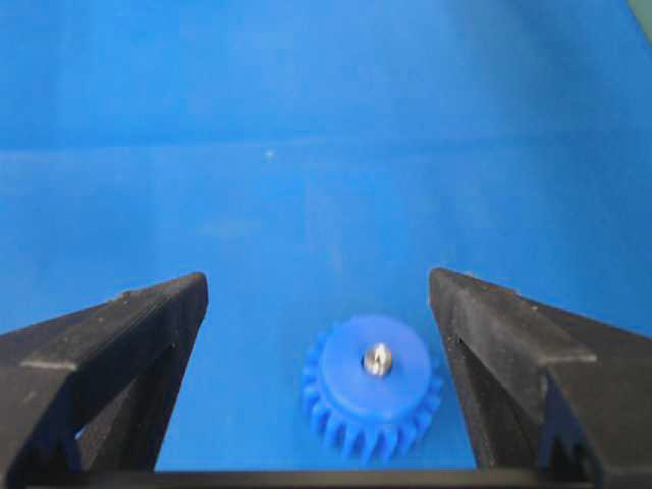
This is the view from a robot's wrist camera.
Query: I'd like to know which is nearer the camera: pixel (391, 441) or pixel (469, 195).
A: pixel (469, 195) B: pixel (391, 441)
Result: B: pixel (391, 441)
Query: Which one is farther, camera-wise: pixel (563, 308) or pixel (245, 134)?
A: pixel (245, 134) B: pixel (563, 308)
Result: A: pixel (245, 134)
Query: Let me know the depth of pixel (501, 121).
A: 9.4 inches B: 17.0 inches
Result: B: 17.0 inches
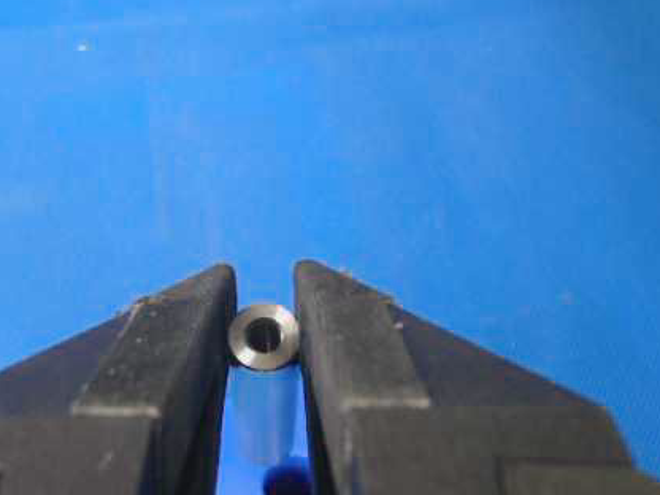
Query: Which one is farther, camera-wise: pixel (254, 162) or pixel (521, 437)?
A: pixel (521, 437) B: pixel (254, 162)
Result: B: pixel (254, 162)
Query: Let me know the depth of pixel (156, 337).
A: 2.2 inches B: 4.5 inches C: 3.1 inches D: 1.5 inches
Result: B: 4.5 inches
